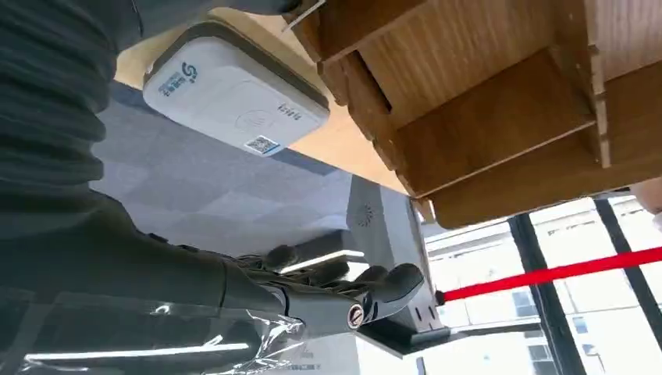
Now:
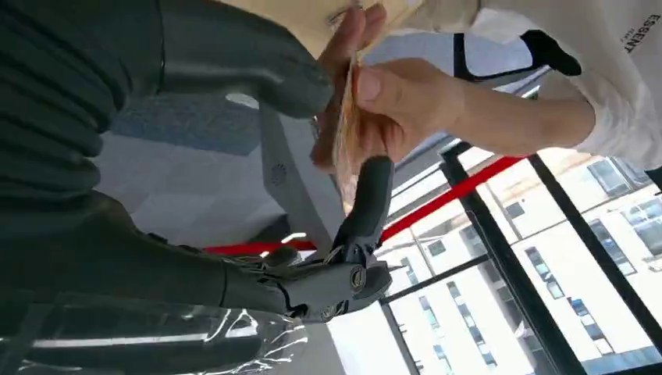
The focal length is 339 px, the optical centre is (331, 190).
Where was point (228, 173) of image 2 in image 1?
[302, 186]
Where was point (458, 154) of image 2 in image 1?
[529, 210]
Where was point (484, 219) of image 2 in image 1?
[545, 289]
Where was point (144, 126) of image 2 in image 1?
hidden
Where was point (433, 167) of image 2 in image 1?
[499, 218]
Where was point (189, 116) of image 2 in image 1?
hidden
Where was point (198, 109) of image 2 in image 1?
hidden
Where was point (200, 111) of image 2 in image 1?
hidden
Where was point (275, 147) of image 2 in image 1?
[364, 187]
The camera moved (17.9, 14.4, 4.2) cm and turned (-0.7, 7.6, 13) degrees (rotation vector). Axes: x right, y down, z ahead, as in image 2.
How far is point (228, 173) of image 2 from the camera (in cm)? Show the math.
Same point in image 1: (302, 186)
Lens distortion: small
Corrected for the turn = (302, 186) rotated by (0.7, -7.6, -13) degrees = (256, 194)
Parallax in x = 256 - 228 = 28 px
Pixels from centre = 256 - 331 = -75 px
Depth = (focal length * move right - pixels from centre * move ahead) / parallax = (339 * 17.9 - (-75) * 4.2) / 28 = (6068.1 - (-315)) / 28 = 6383.1 / 28 = 228.0 cm
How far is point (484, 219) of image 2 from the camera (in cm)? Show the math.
Same point in image 1: (545, 289)
Lens distortion: small
Corrected for the turn = (545, 289) rotated by (0.7, -7.6, -13) degrees = (501, 236)
Parallax in x = 501 - 484 = 17 px
Pixels from centre = 501 - 331 = 170 px
Depth = (focal length * move right - pixels from centre * move ahead) / parallax = (339 * 17.9 - 170 * 4.2) / 17 = (6068.1 - 714) / 17 = 5354.1 / 17 = 314.9 cm
